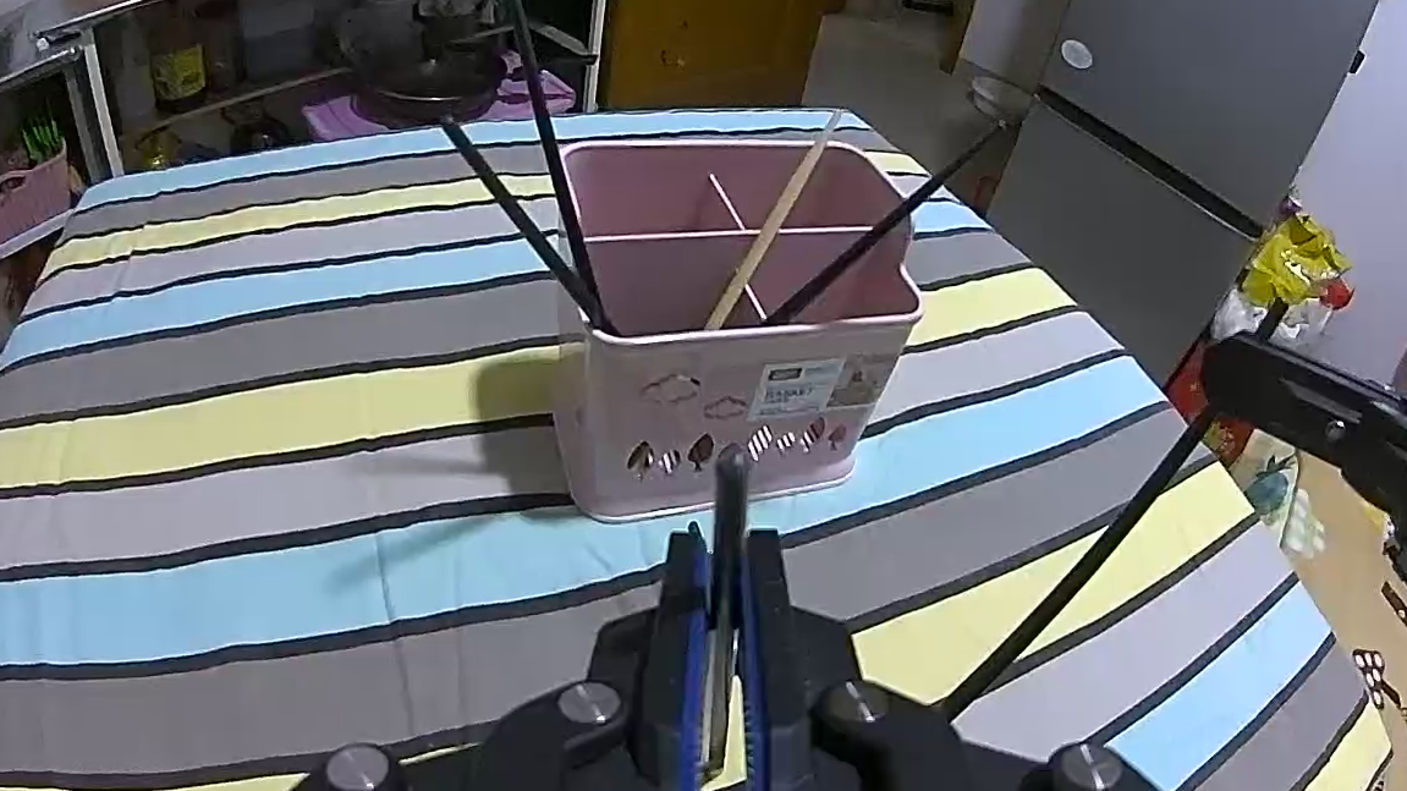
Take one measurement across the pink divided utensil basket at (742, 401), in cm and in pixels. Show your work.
Physical size ≈ 14.3 cm
Opposite edges: (718, 135), (748, 452)
Size in the image = sqrt((748 - 718)^2 + (452 - 135)^2) = 318 px
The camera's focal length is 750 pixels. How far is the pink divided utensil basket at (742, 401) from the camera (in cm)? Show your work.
Distance from the camera = focal length * physical size / size in the image = 750 * 14.3 / 318 = 33.7 cm
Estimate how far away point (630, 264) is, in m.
0.299
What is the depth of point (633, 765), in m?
0.074
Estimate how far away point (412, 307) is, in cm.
40.9
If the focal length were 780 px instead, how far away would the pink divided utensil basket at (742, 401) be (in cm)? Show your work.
Distance from the camera = focal length * physical size / size in the image = 780 * 14.3 / 318 = 35.1 cm
